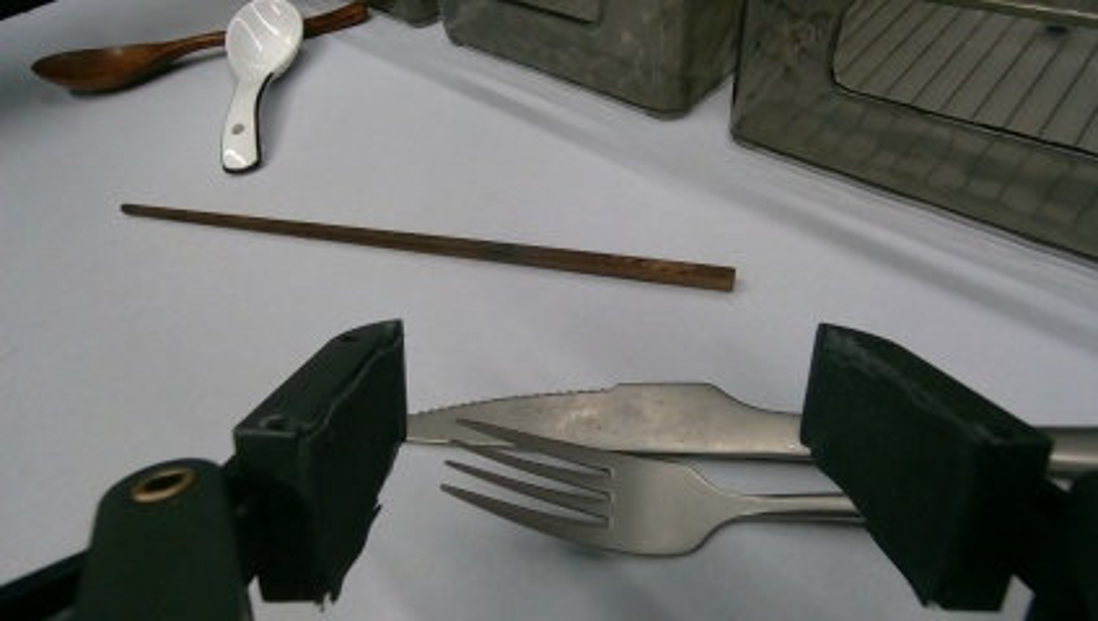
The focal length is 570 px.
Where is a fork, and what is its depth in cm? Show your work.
Location: (656, 511)
Opposite edges: (641, 551), (659, 462)
Span in the image = √((659 - 641)² + (551 - 462)²) = 91 px
True span ≈ 2.1 cm
Depth = focal length × true span / span in the image = 570 × 2.1 / 91 = 13.2 cm
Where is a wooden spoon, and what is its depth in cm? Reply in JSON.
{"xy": [102, 71], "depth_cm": 30.9}
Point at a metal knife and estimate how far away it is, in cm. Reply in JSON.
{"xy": [672, 420], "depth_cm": 14.4}
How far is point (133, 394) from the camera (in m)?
0.177
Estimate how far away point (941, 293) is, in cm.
15.7
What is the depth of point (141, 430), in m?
0.167
